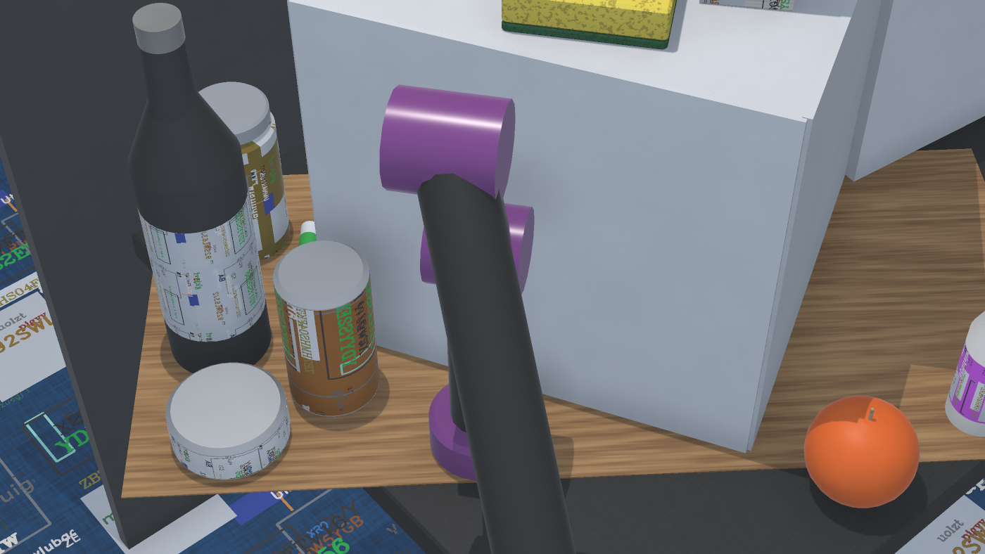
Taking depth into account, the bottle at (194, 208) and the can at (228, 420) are 6.1 inches apart.
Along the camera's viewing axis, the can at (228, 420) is 42.6 inches out.
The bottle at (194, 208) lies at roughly 40.6 inches from the camera.
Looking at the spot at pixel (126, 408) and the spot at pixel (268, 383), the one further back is the spot at pixel (126, 408).
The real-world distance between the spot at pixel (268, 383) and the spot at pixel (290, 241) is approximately 7.2 inches.
